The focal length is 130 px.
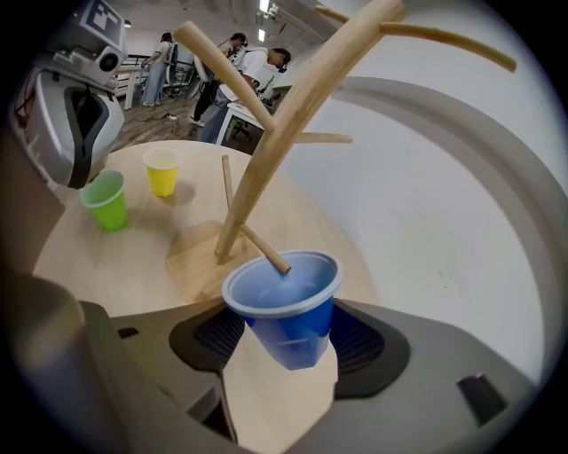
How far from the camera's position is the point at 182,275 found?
164mm

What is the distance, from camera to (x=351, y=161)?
2.342ft

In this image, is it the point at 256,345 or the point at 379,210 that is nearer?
the point at 256,345

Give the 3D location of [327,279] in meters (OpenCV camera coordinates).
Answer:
(0.027, 0.033, 0.082)

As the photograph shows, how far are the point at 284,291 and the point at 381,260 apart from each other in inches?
22.24

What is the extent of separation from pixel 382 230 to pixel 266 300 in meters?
0.598

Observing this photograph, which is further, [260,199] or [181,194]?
[260,199]

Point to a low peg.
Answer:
[263, 249]

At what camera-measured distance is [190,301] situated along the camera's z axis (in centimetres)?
15.3

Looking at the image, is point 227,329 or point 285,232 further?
point 285,232

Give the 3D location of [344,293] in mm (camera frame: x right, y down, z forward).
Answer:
(173, 189, 352)

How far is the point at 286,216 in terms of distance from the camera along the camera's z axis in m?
0.402

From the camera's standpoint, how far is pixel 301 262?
98mm

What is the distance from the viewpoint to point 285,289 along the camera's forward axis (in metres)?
0.097

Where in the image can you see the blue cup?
[286, 306]

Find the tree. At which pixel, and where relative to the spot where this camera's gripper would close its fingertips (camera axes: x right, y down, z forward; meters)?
(289, 125), offset (0.009, -0.113, -0.040)

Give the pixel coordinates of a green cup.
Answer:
(106, 200)

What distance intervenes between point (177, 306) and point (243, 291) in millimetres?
148

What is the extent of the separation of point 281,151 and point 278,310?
0.289 ft

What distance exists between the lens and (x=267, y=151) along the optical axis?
7.9 centimetres

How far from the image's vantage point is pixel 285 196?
47.2 centimetres
